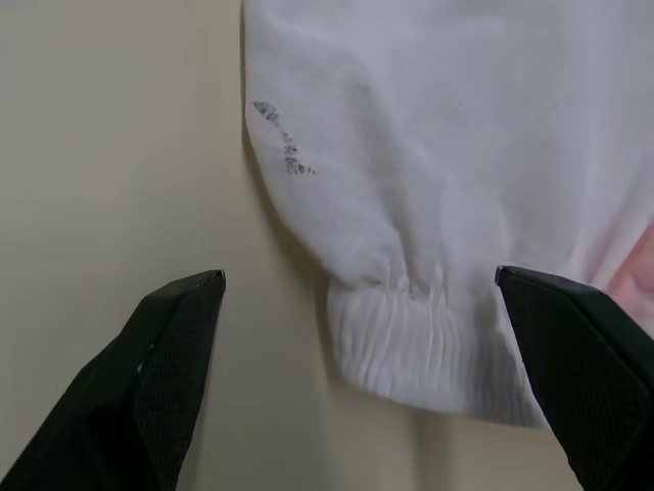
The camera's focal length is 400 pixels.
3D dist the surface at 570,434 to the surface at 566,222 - 6 centimeters
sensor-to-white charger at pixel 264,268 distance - No white charger in view
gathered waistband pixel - 429,343
